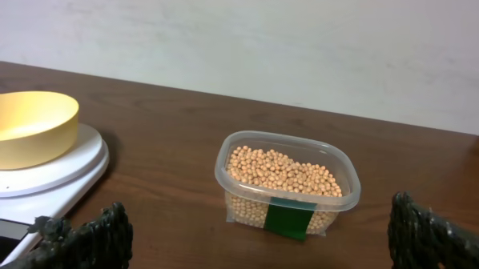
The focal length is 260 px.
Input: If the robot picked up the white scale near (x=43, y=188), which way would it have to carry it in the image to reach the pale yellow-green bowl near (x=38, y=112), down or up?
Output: Up.
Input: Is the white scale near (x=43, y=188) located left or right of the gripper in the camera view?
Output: Left.
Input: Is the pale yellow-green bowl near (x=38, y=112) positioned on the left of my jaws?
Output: Yes.
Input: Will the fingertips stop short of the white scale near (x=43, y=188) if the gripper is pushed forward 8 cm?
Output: Yes.
